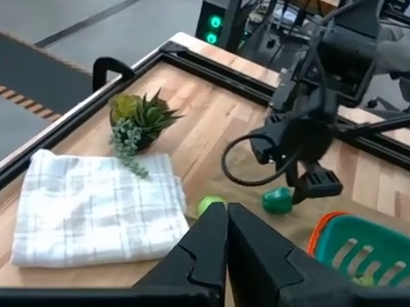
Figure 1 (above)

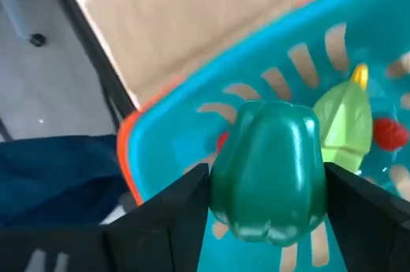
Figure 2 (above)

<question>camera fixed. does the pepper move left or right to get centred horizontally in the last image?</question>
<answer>left</answer>
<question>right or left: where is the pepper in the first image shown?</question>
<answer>right</answer>
